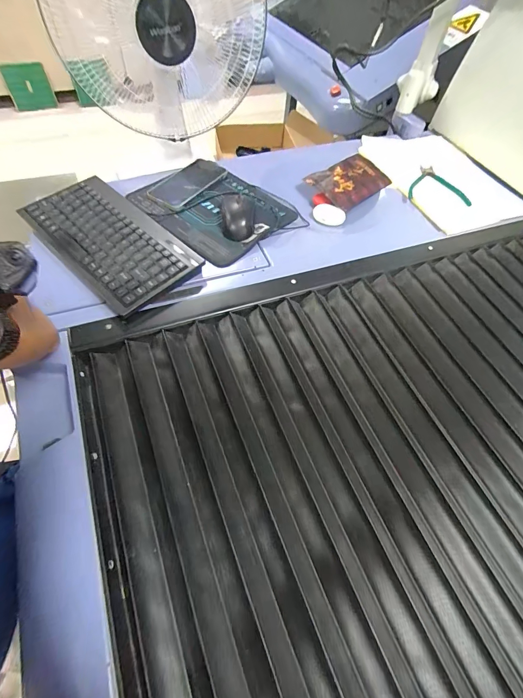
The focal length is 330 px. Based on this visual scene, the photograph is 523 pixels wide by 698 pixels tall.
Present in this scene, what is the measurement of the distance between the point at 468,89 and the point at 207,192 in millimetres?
662

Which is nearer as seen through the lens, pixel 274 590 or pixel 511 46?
pixel 274 590

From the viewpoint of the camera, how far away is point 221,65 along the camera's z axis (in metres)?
0.835

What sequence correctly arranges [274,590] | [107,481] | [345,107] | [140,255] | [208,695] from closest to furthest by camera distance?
[208,695] < [274,590] < [107,481] < [140,255] < [345,107]

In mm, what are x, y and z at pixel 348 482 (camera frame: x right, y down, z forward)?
(100, 155, 384)

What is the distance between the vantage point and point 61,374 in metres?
0.426

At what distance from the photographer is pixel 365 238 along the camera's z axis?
0.599m

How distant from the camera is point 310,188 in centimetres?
70.8

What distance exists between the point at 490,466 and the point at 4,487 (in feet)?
2.245

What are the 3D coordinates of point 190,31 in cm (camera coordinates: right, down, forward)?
(-15.9, -70.5, 73.5)

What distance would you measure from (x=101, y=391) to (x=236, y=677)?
32.0 cm

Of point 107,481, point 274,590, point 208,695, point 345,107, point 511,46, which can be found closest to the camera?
point 208,695

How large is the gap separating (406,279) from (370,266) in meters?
0.064

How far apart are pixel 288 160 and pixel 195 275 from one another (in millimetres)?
400

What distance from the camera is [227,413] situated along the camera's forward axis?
1.359 ft

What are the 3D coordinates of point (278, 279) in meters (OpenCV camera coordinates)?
(0.026, -0.111, 0.527)

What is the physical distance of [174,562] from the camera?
0.321 m

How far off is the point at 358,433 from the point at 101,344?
0.354 m

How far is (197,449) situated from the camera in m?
0.391

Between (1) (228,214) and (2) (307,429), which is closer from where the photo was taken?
(2) (307,429)

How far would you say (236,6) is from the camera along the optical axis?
1.093 m

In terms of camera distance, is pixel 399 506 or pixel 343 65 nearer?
pixel 399 506

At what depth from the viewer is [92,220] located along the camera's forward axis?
20.66 inches
